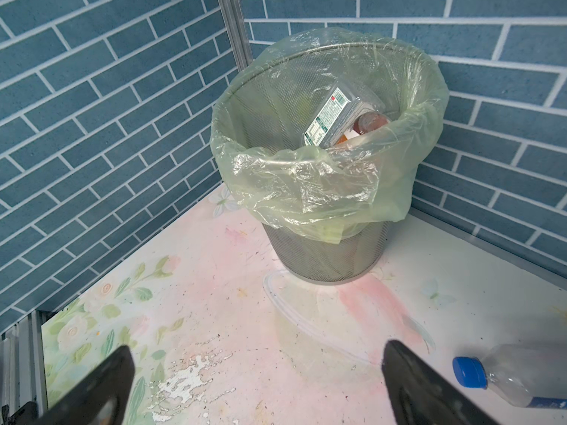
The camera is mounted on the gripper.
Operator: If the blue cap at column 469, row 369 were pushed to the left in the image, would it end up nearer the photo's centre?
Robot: yes
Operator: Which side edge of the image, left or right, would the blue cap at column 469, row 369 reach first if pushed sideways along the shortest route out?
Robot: right
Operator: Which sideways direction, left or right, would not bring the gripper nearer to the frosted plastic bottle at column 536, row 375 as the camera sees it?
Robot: left
